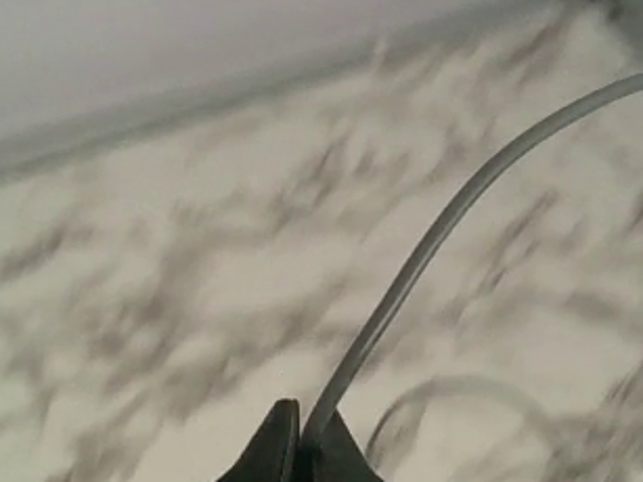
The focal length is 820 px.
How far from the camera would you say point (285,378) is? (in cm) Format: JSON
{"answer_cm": 55.2}

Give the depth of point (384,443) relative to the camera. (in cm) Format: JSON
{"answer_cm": 53.8}

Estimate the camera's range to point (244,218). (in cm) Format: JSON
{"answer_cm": 61.4}

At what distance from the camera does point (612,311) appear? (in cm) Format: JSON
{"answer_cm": 62.7}

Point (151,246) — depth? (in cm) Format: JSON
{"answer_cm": 58.8}

